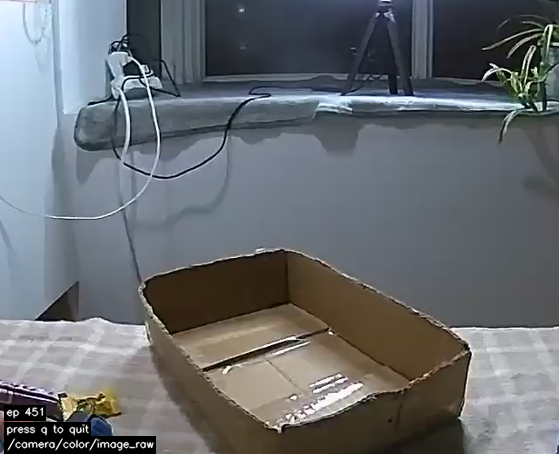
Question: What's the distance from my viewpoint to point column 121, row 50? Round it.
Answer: Around 1.07 m.

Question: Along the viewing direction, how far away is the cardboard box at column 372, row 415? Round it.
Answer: 0.30 m, roughly.

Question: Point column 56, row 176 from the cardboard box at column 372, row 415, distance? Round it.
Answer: Around 0.78 m, point to point.

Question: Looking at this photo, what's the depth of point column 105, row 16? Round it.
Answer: Roughly 1.03 m.

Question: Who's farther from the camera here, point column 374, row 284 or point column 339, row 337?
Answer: Point column 374, row 284 is deeper.

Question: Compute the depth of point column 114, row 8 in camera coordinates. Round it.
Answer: Maybe 1.06 m.

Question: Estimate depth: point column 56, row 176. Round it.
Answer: I'd say 0.91 m.

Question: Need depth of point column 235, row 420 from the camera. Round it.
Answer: Around 0.31 m.

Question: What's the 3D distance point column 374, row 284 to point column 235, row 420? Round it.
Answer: roughly 0.63 m

